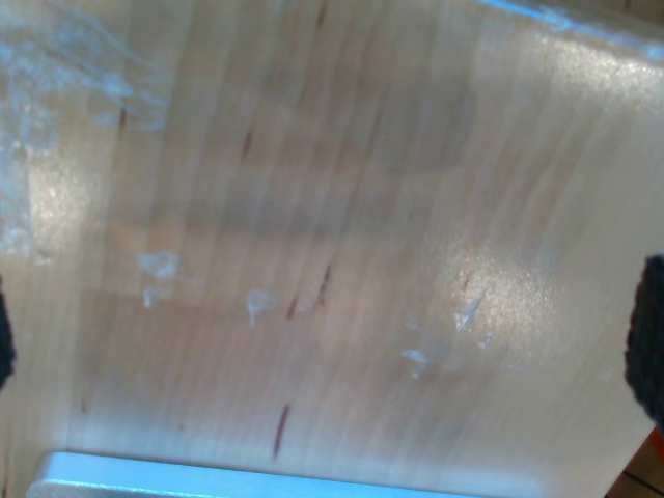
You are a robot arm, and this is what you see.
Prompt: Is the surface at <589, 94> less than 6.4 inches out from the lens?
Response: yes

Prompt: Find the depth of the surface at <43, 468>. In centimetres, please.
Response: About 13.0 centimetres from the camera.

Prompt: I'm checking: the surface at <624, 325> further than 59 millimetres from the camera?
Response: yes

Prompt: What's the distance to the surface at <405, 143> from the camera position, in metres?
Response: Looks like 0.100 metres.

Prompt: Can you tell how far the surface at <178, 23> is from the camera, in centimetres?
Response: The surface at <178, 23> sits about 8.8 centimetres away.

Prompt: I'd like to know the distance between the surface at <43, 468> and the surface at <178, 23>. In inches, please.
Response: It's about 3.7 inches.

